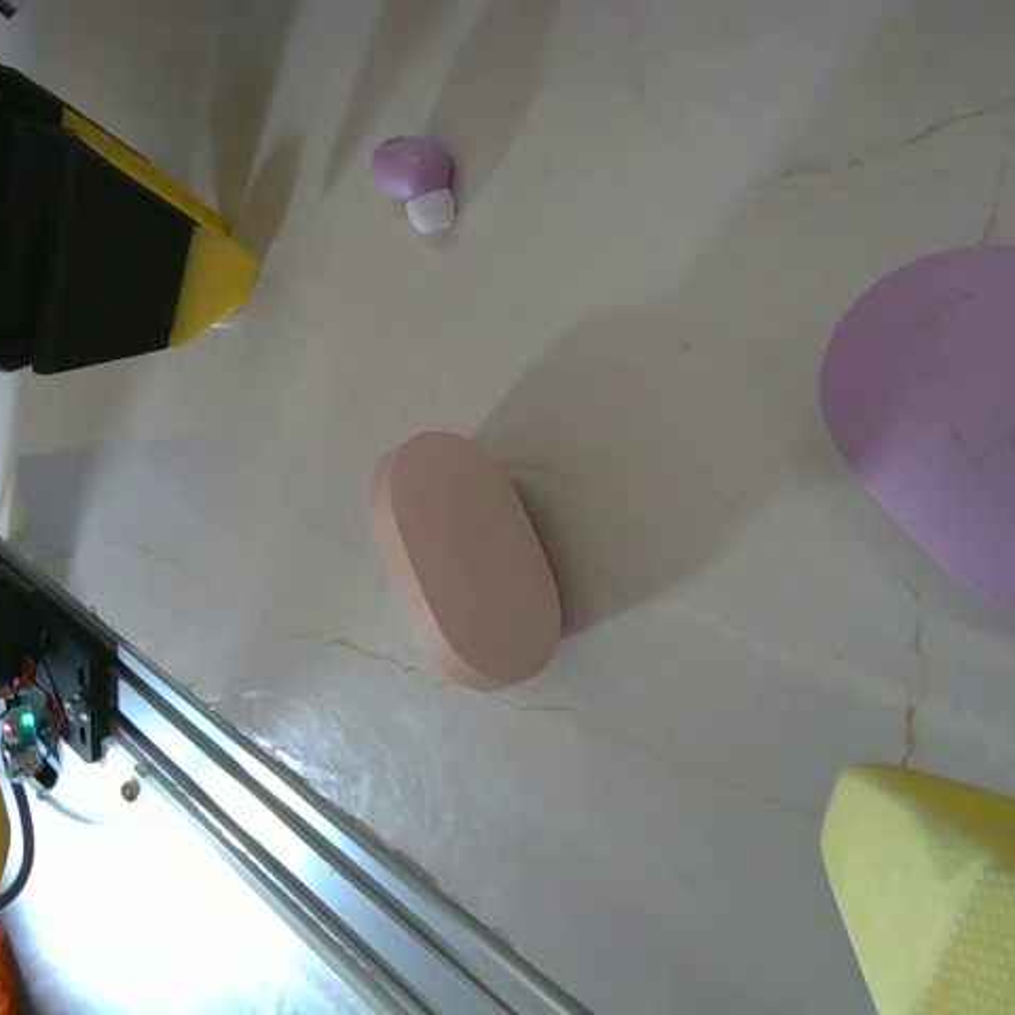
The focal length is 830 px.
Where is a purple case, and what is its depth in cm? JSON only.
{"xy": [969, 426], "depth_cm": 12.1}
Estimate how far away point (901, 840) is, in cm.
8.0
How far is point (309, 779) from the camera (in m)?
0.306
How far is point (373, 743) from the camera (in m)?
0.276
